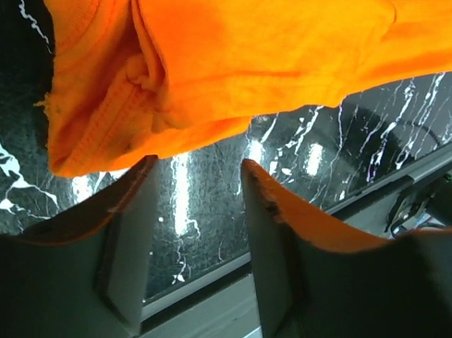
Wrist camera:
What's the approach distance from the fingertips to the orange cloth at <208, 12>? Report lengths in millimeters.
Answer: 45
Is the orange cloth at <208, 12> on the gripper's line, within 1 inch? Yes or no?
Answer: No.
